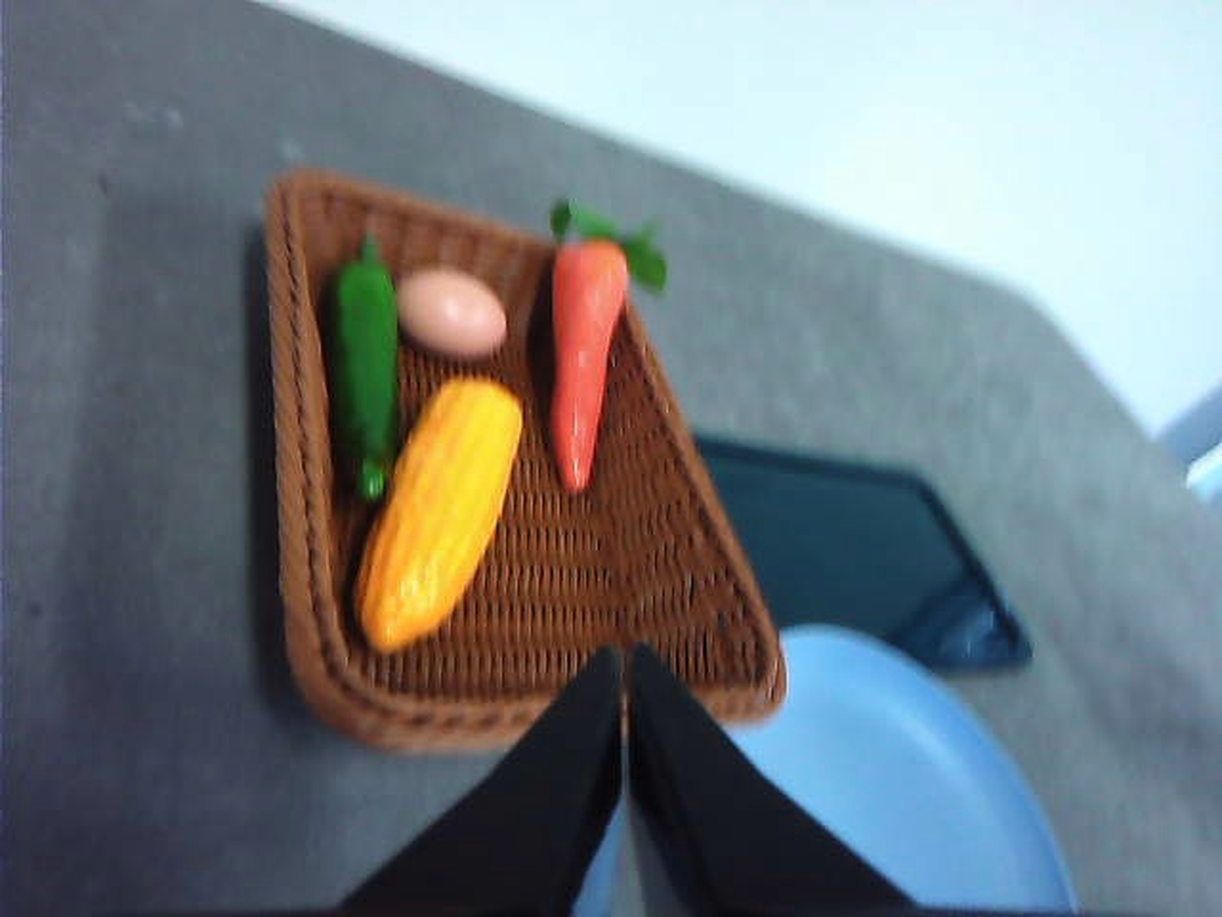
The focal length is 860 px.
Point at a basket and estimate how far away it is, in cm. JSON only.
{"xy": [575, 575], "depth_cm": 40.7}
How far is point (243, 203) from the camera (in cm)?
48.0
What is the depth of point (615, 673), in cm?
11.0
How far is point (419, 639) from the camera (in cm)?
34.2
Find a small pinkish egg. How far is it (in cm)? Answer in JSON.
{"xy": [453, 312], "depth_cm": 43.3}
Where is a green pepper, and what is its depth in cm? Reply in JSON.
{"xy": [365, 365], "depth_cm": 38.8}
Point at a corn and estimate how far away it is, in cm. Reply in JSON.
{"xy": [436, 509], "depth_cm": 33.0}
